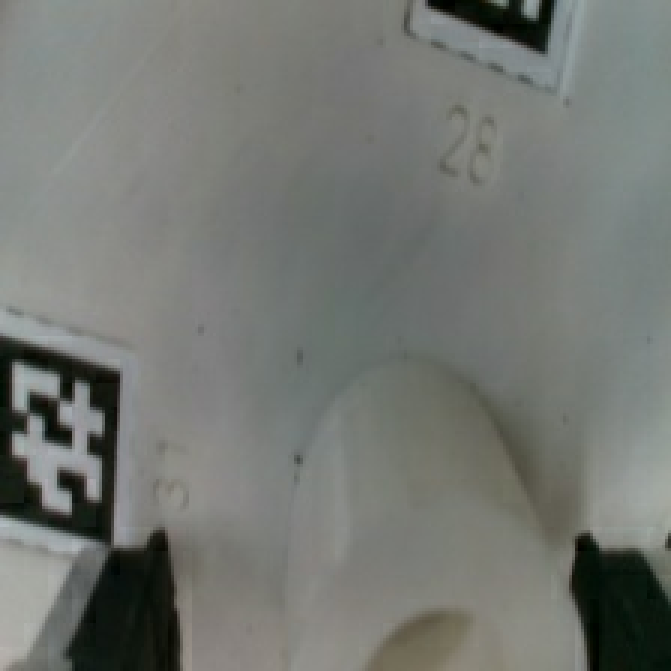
| depth at the point at (387, 319) | 83 mm |
| real distance the point at (360, 112) to the point at (438, 525) | 39 mm |
| the point at (612, 202) → the point at (154, 274) length | 78 mm |
| the point at (504, 280) or the point at (438, 525) in front | The point at (438, 525) |
| distance from the point at (387, 319) to the point at (208, 537) | 40 mm |
| the point at (208, 537) distance to camera | 88 mm |
| the point at (612, 202) depth estimate | 82 mm |
